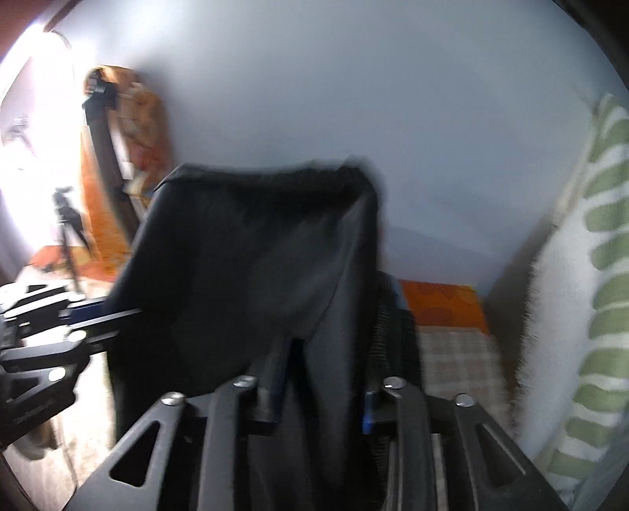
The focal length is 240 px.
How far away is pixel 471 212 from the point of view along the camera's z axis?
26.0 centimetres

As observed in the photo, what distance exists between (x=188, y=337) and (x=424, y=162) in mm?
273

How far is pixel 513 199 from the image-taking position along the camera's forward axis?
231 mm

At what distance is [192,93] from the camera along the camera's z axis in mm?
185

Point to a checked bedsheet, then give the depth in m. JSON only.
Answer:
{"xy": [456, 361], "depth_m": 0.280}

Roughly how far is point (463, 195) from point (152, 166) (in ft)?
1.217

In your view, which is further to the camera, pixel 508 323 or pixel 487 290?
pixel 487 290

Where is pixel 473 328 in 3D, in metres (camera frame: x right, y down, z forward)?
(0.247, 0.092, 0.317)

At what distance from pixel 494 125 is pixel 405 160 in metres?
0.119

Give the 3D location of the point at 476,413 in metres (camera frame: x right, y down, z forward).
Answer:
(0.051, 0.046, 0.054)

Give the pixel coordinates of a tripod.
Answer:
[68,224]

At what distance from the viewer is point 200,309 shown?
0.471ft

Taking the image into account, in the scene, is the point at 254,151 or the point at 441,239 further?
the point at 441,239

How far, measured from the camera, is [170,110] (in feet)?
0.645

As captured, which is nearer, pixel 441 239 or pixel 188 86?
pixel 188 86

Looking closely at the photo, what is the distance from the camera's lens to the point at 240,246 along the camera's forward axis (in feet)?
0.496

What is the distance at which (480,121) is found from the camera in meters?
0.176

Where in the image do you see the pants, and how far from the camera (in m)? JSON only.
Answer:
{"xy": [251, 251], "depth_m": 0.151}

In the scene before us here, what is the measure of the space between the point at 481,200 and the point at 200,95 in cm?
35.3

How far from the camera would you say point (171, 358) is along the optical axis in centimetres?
12.4
